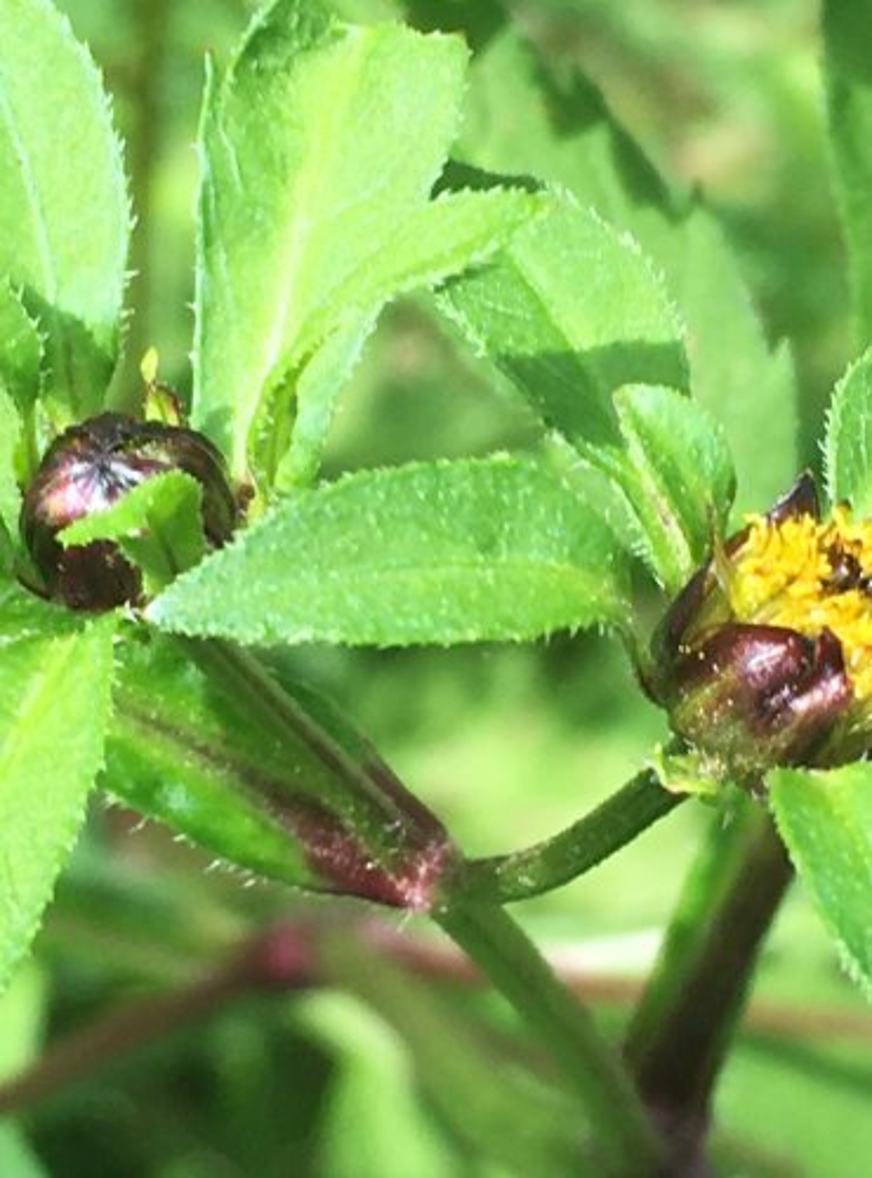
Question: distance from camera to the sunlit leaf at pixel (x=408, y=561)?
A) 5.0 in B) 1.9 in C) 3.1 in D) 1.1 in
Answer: A)

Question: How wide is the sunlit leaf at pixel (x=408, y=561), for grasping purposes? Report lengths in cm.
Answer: 0.6 cm

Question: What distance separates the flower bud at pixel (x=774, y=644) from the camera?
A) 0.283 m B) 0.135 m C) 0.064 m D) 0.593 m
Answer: B)

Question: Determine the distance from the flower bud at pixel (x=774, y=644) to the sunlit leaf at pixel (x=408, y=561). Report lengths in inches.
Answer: 0.7 in

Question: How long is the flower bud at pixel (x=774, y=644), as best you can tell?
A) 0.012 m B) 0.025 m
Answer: A)

